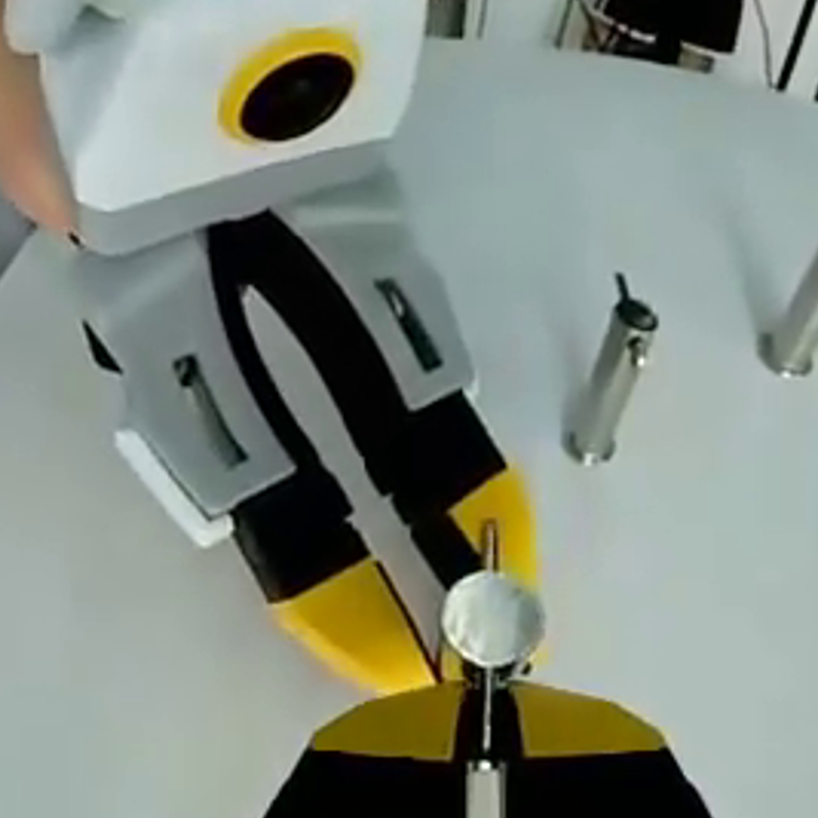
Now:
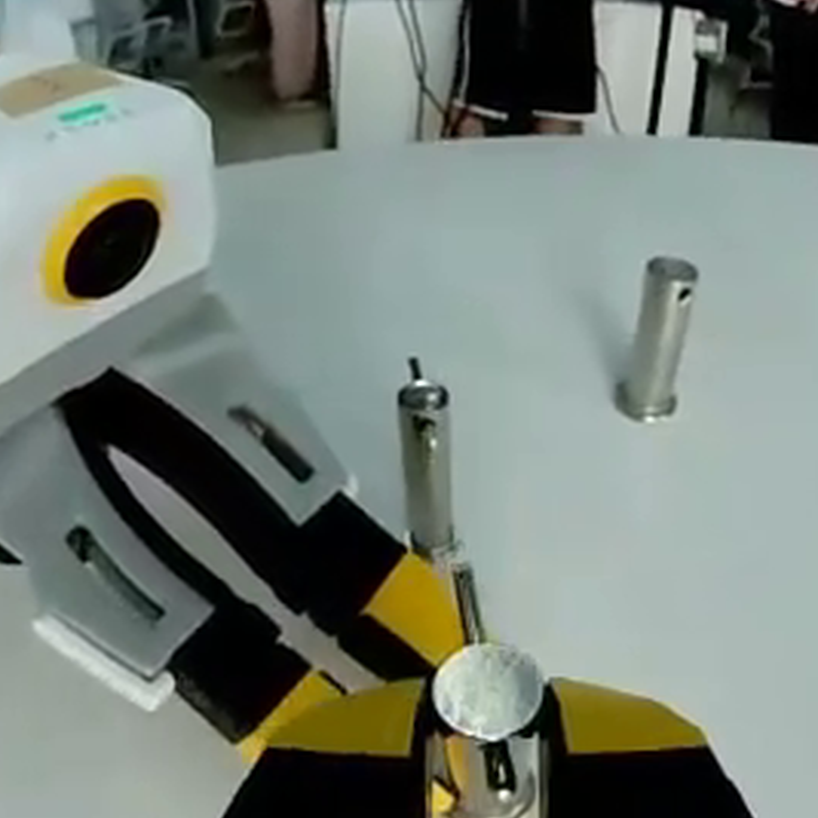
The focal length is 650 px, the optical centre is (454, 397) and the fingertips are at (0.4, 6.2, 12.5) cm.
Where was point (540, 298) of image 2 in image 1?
[696, 236]
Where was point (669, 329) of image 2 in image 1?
out of view
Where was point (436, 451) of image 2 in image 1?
[637, 369]
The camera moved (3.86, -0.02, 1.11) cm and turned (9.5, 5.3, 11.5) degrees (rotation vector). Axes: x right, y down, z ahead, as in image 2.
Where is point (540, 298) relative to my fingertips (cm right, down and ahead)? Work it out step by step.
Match in image 1: (696, 236)
Lens distortion: too large to triangulate
Depth by eye ≈ 32.5 cm
Right of the camera = (x - centre x) * depth / focal length = (540 - 454) * 32.5 / 650 = 4.3 cm
Down from the camera = (y - centre y) * depth / focal length = (298 - 397) * 32.5 / 650 = -5.0 cm
Offset = (right, down, depth) - fingertips = (4.3, -5.0, 32.5) - (0.4, 6.2, 12.5) = (3.9, -11.2, 20.0) cm
Would the fingertips close on that exact spot? no
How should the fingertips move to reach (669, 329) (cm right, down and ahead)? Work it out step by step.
Match in image 1: out of view, so can't triangulate
Depth by eye ≈ 22.8 cm
Right of the camera ≈ 7.9 cm
Down from the camera ≈ -2.5 cm
Offset = (right, down, depth) - fingertips = (7.9, -2.5, 22.8) - (0.4, 6.2, 12.5) = (7.5, -8.7, 10.3) cm
Would the fingertips close on that exact spot? no
